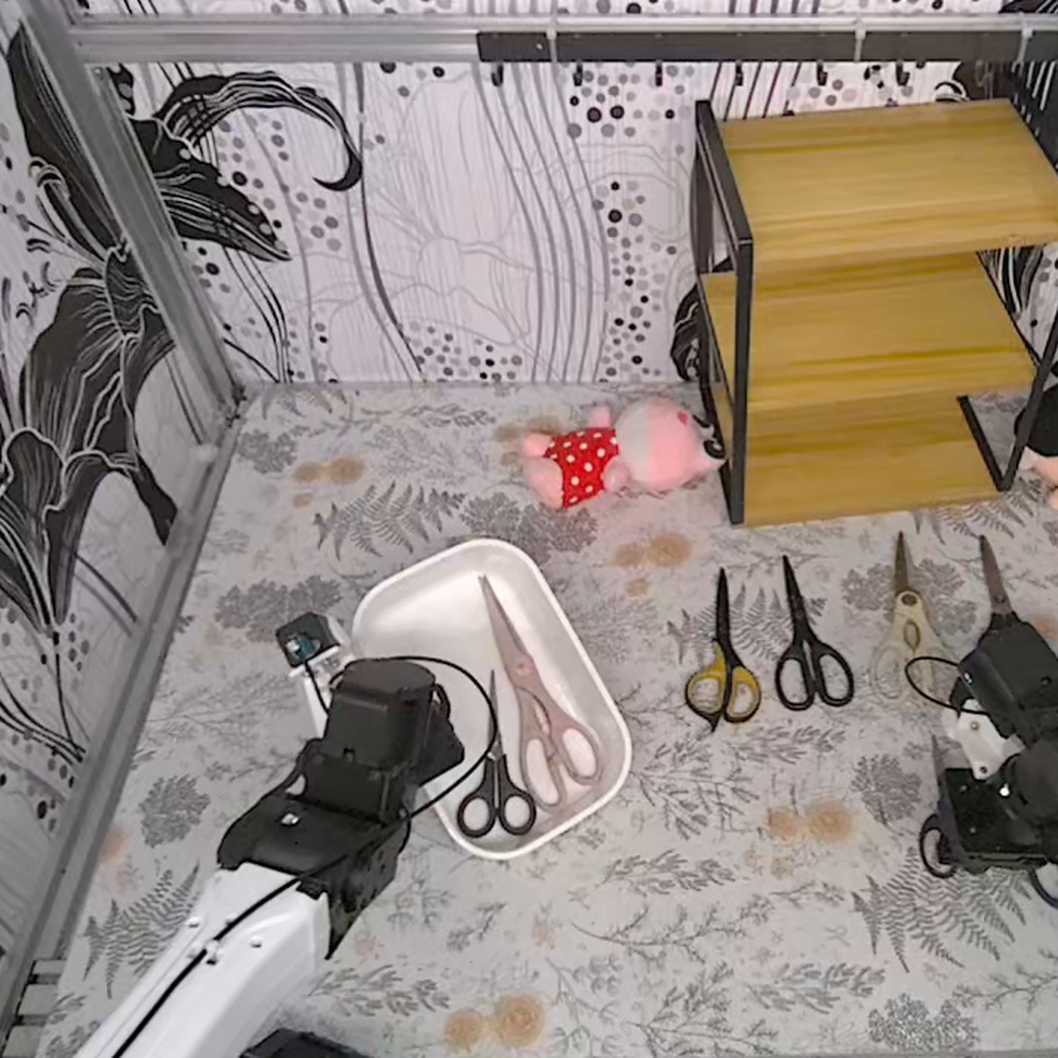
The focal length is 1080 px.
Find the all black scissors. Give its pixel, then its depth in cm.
(811, 669), 100.3 cm
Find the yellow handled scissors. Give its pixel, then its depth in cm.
(728, 691), 98.0 cm
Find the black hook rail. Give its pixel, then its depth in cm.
(491, 48), 93.1 cm
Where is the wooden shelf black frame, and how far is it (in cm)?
(883, 294), 109.3 cm
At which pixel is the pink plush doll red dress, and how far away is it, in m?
(651, 443), 1.096 m
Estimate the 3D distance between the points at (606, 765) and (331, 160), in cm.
63.2
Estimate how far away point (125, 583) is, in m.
1.08
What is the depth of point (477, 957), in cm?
84.8
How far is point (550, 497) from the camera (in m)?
1.09
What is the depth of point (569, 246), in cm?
113.4
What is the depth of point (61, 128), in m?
0.96
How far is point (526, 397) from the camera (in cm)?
123.7
